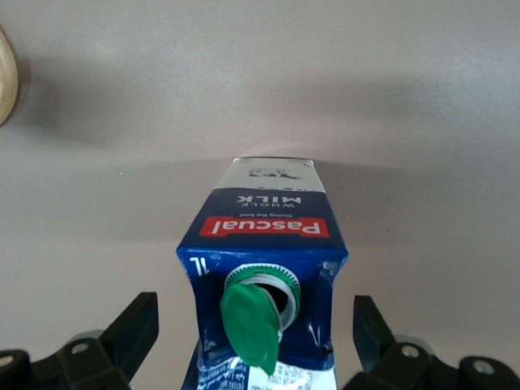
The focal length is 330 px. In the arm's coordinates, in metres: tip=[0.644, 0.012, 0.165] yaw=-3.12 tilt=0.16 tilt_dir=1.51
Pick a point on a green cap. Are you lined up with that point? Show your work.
Green cap: pixel (250, 319)
Where the gripper would land: (268, 208)
Offset right in the image ≈ 0.002 m
Offset up in the image ≈ 0.026 m (as if seen from straight overhead; perspective puts the point's pixel below the landing spot)
Image right, in the arm's axes = (cos(yaw), sin(yaw)) = (cos(-3.12), sin(-3.12)) = (-1.000, -0.022)
Image up, in the arm's axes = (-sin(yaw), cos(yaw)) = (0.022, -1.000)
Move = offset right · image right + offset up · image up = 0.002 · (-1.000, -0.022) + 0.026 · (0.022, -1.000) = (-0.001, -0.026) m
New position = tip + move = (0.644, 0.012) + (-0.001, -0.026) = (0.643, -0.014) m
Length of the move = √((-0.001)² + (-0.026)²) = 0.026 m
Lined up (within 0.02 m)? 0.026 ≥ 0.02, so no
